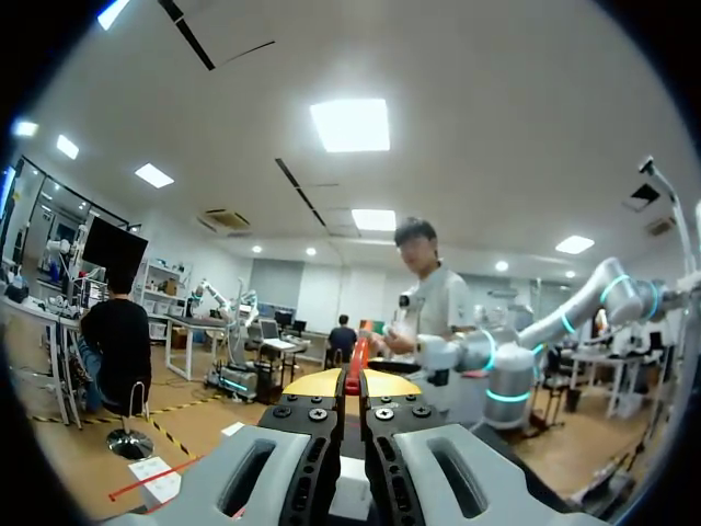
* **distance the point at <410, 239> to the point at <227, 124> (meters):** 1.98
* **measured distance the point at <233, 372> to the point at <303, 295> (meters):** 3.40
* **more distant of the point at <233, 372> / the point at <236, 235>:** point at <236, 235>
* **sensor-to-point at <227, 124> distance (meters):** 1.59
